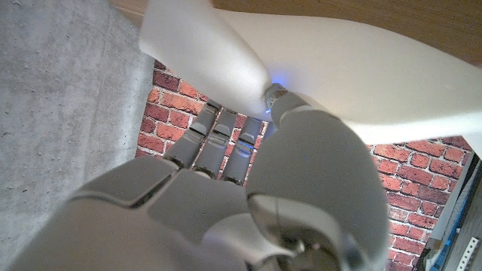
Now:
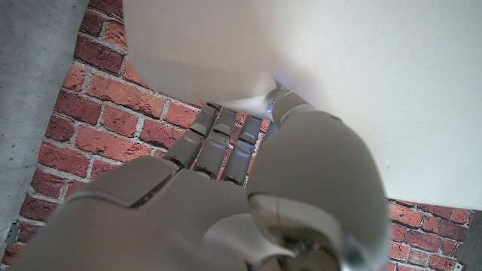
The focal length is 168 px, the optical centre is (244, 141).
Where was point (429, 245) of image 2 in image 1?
[408, 205]
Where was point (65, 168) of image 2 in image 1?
[151, 147]
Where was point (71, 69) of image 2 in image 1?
[152, 91]
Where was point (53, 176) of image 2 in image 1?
[146, 152]
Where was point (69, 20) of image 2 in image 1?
[146, 59]
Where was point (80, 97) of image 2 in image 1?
[157, 106]
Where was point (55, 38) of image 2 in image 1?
[140, 72]
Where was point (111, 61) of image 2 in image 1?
[173, 83]
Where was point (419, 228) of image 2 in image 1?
[399, 191]
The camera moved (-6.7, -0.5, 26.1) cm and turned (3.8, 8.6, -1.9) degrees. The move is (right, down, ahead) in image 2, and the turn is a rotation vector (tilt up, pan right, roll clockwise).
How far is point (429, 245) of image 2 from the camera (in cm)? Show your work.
Match in image 1: (408, 205)
Lens distortion: small, but non-square pixels can throw off triangulation
Estimated depth ≈ 68.6 cm
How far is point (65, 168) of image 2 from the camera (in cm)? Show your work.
Match in image 1: (151, 147)
Lens distortion: small
With the camera's turn undone = (151, 147) rotated by (-3.8, -8.6, 1.9) degrees = (114, 156)
Parallax in x = 114 - 65 = 49 px
Pixels from centre = 114 - 244 = -130 px
Depth = (focal length * move right - pixels from centre * move ahead) / parallax = (168 * (-6.7) - (-130) * 26.1) / 49 = (-1125.6 - (-3393)) / 49 = 2267.4 / 49 = 46.3 cm
